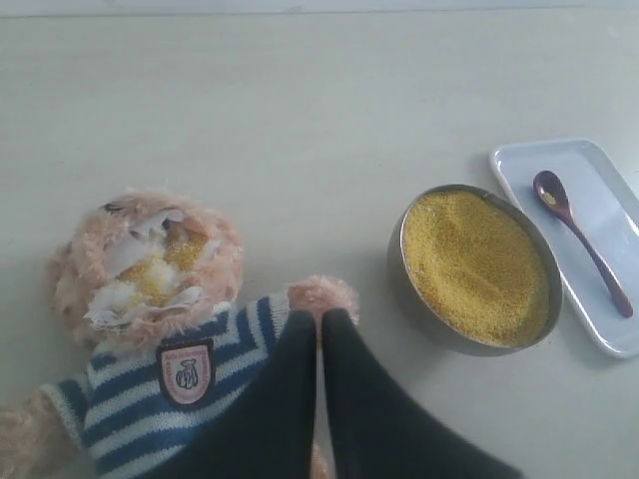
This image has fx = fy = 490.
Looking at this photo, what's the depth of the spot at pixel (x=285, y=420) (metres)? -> About 0.071 metres.
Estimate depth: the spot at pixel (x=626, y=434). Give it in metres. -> It's roughly 0.449 metres from the lens.
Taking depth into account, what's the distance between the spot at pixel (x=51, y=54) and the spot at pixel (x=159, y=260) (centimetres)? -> My estimate is 30.4 centimetres.
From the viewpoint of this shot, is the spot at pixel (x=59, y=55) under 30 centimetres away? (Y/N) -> N
